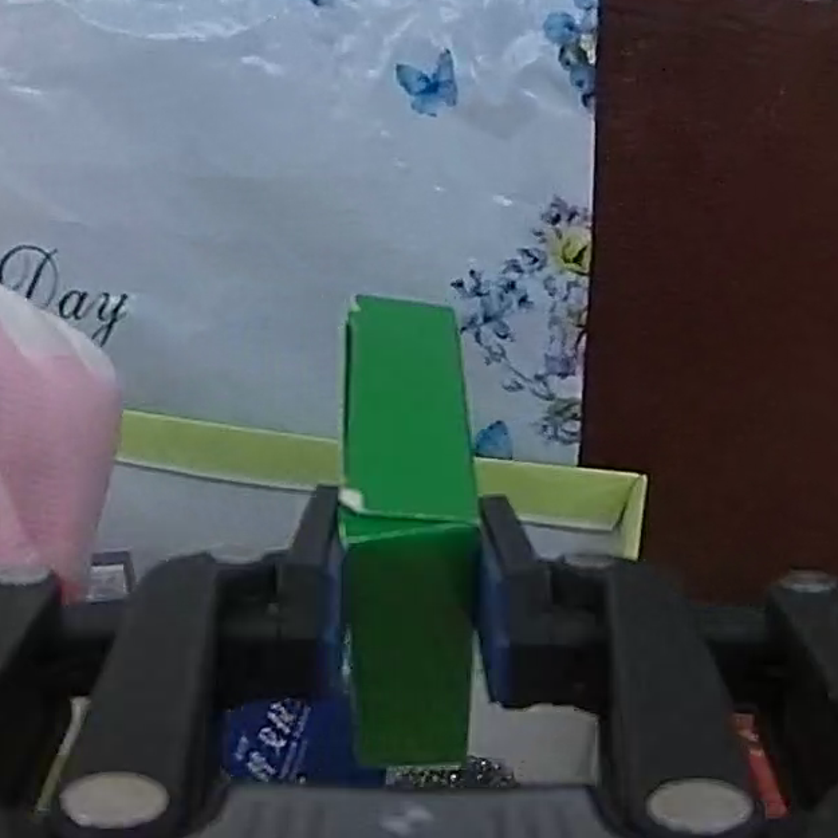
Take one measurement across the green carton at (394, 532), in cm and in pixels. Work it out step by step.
Actual size ≈ 1.7 cm
Edge pixels: (342, 532), (477, 532)
Apparent size = 477 - 342 = 135 px
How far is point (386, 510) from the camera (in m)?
0.127
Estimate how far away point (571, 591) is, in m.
0.104
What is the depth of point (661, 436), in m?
0.304
